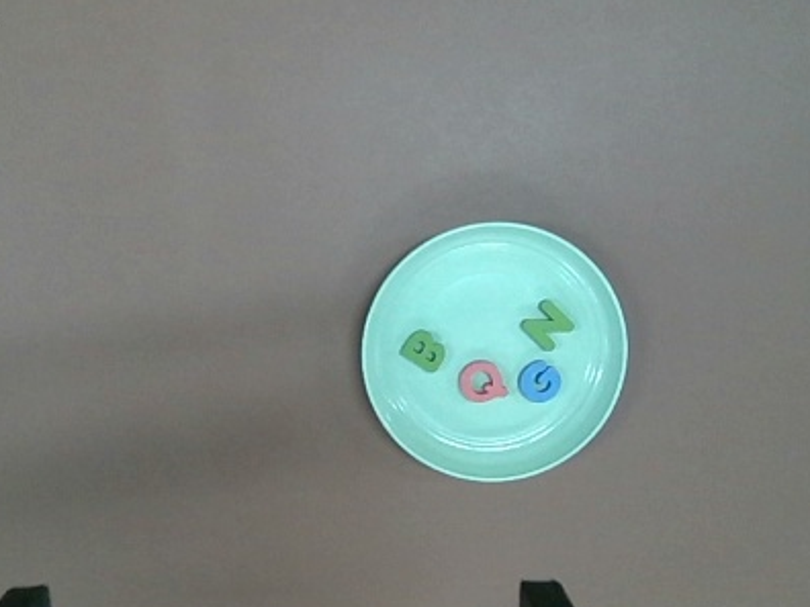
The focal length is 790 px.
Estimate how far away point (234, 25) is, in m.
0.587
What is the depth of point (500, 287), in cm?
60.4
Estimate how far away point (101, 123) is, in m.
0.600
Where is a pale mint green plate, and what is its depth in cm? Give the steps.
Pixel: (493, 297)
Edges: (363, 352), (626, 352)
Size in the image = 626 − 363 = 263 px
True size ≈ 19.7 cm
Depth = focal length × true size ÷ size in the image = 790 × 19.7 ÷ 263 = 59.2 cm
